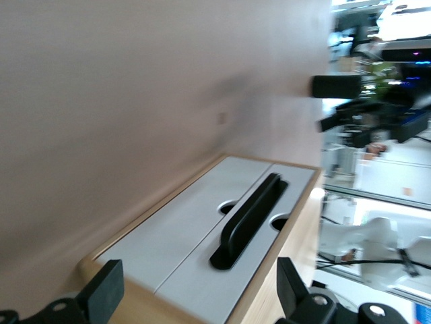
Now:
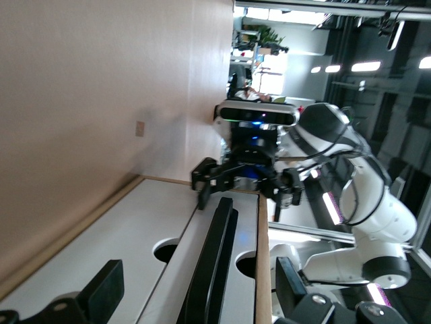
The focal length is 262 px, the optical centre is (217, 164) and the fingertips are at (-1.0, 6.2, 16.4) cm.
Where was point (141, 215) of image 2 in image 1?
[217, 184]
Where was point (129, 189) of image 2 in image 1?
[214, 164]
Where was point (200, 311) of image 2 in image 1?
[227, 240]
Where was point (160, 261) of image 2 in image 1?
[221, 214]
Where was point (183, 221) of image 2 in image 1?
[245, 188]
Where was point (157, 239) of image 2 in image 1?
[223, 200]
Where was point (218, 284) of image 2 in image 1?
[250, 231]
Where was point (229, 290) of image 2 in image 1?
[257, 235]
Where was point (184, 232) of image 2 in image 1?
[242, 197]
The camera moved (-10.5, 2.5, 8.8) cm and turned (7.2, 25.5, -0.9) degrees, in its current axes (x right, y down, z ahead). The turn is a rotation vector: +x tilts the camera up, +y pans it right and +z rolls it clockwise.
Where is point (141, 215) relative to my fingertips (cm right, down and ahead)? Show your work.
Match in image 1: (217, 184)
Lens distortion: small
With the camera's turn undone = (217, 184) rotated by (-7.2, -25.5, 0.9) degrees = (90, 221)
Shift in x = 90 - 141 = -51 px
Pixels from centre = 90 - 217 = -127 px
Depth = (focal length * move right - pixels from centre * move ahead) / shift = (262 * (-10.5) - (-127) * 8.8) / (-51) = (-2751 - (-1117.6)) / (-51) = -1633.4 / (-51) = 32.0 cm
Right of the camera = (x - centre x) * depth / focal length = (141 - 217) * 32.0 / 262 = -9.3 cm
Down from the camera = (y - centre y) * depth / focal length = (215 - 164) * 32.0 / 262 = 6.2 cm
Offset = (right, down, depth) - fingertips = (-9.3, 6.2, 32.0) - (-1.0, 6.2, 16.4) = (-8.3, 0.0, 15.6) cm
Between the fingers? no
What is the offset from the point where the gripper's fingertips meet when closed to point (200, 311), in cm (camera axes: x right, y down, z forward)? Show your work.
Match in image 1: (227, 240)
Lens distortion: small
With the camera's turn undone = (227, 240) rotated by (-7.2, -25.5, 0.9) degrees = (100, 286)
Shift in x = 100 - 200 = -100 px
Pixels from centre = 100 - 217 = -117 px
Depth = (focal length * move right - pixels from centre * move ahead) / shift = (262 * (-10.5) - (-117) * 8.8) / (-100) = (-2751 - (-1029.6)) / (-100) = -1721.4 / (-100) = 17.2 cm
Right of the camera = (x - centre x) * depth / focal length = (200 - 217) * 17.2 / 262 = -1.1 cm
Down from the camera = (y - centre y) * depth / focal length = (311 - 164) * 17.2 / 262 = 9.7 cm
Offset = (right, down, depth) - fingertips = (-1.1, 9.7, 17.2) - (-1.0, 6.2, 16.4) = (-0.1, 3.5, 0.8) cm
Between the fingers? no
